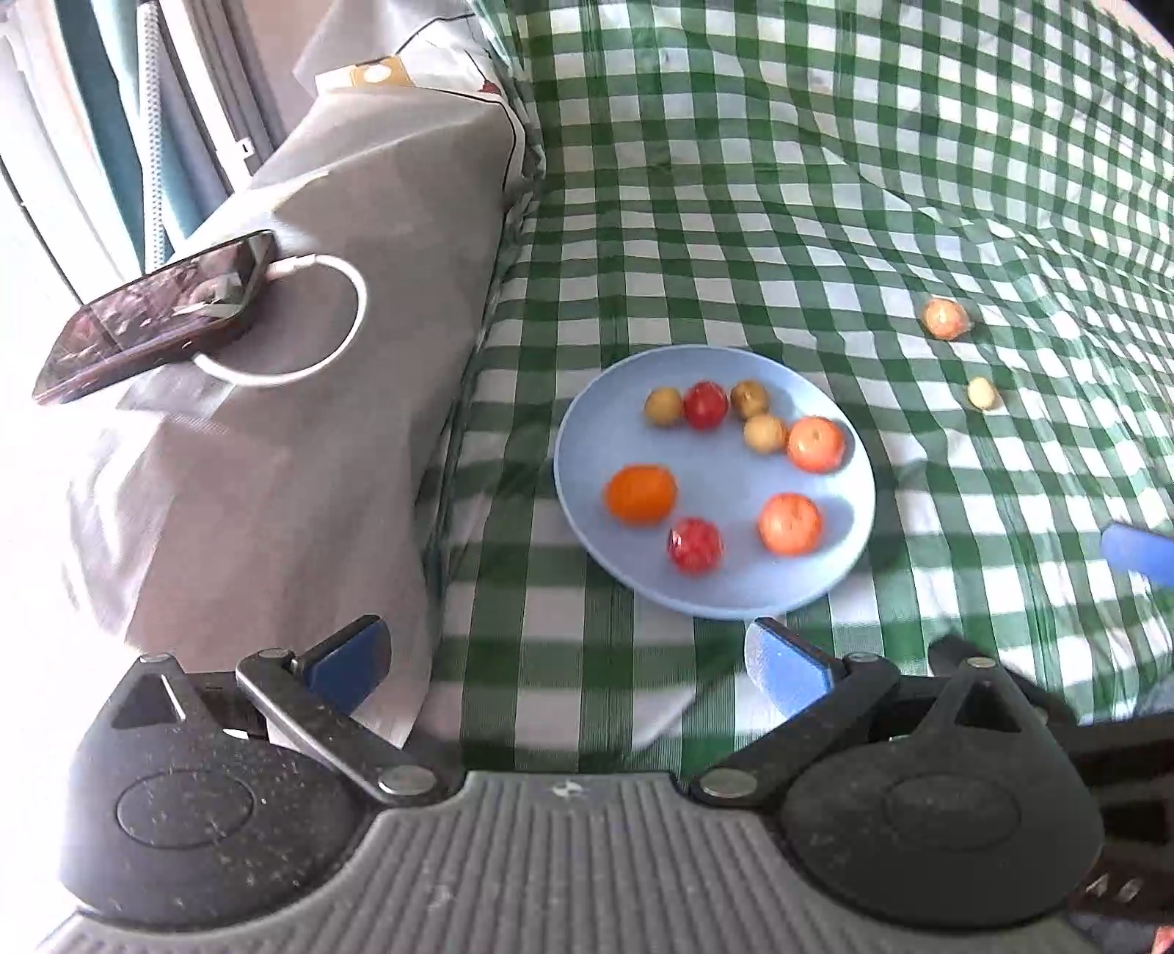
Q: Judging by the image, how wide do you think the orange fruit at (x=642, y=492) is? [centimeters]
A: approx. 4.0 centimeters
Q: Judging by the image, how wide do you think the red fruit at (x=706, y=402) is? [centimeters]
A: approx. 2.9 centimeters
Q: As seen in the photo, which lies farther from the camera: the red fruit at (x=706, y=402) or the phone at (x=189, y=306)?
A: the red fruit
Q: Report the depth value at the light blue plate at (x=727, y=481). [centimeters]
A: approx. 32.3 centimeters
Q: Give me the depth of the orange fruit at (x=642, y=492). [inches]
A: approx. 11.6 inches
